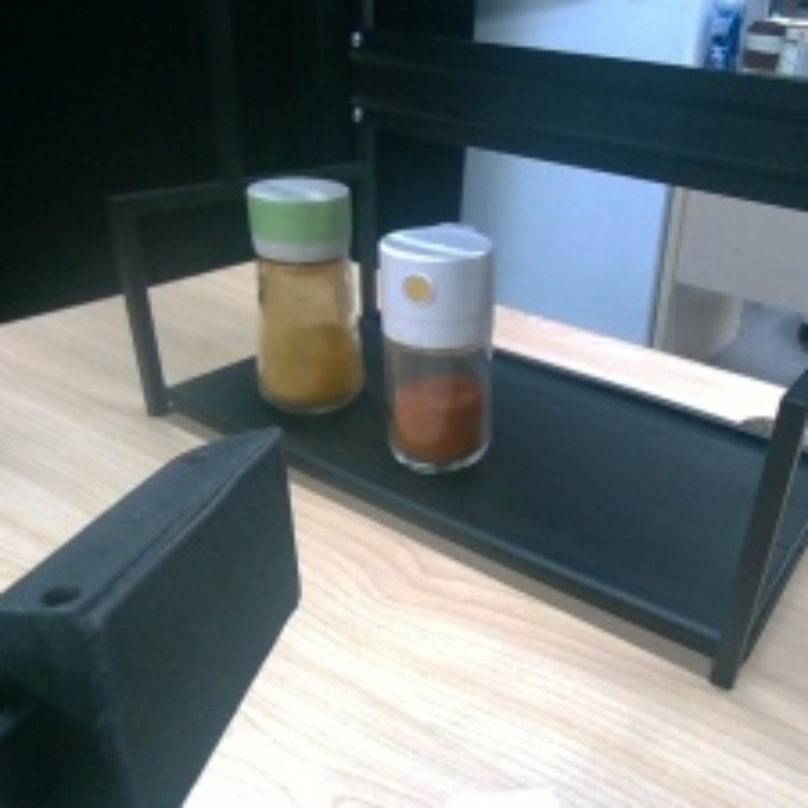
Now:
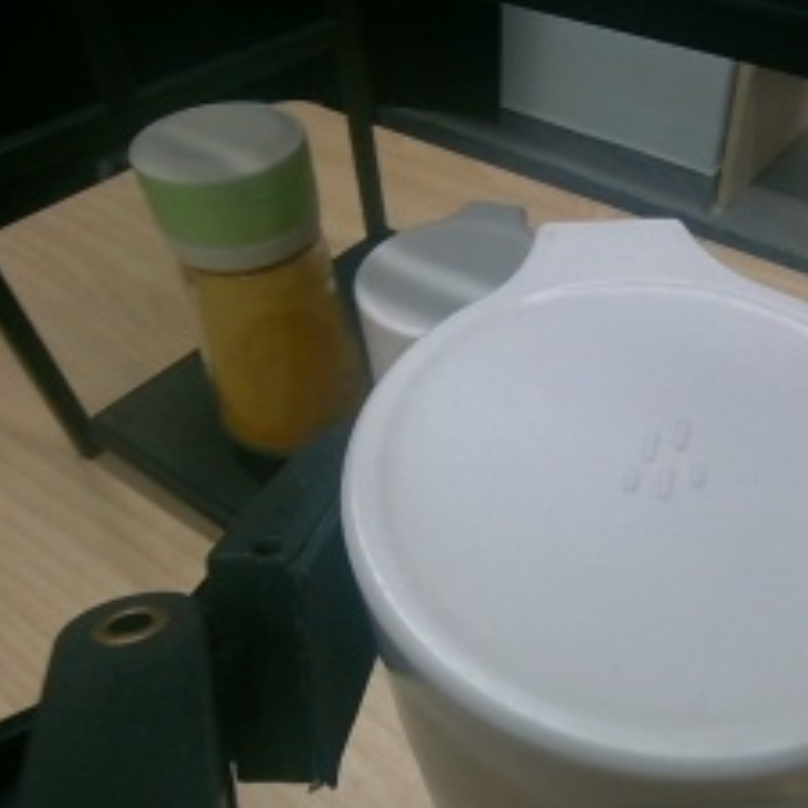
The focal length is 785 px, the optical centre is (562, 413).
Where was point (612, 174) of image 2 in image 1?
hidden
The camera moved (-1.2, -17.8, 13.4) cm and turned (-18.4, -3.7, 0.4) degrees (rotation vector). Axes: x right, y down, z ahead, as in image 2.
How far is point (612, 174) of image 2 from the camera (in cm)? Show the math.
In image 1: hidden, so can't triangulate
Depth by eye ≈ 173.3 cm
